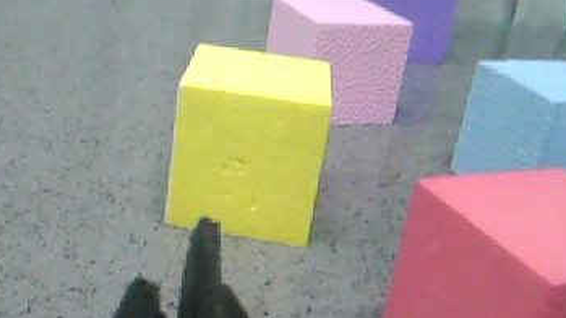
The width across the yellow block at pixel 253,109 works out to six centimetres.
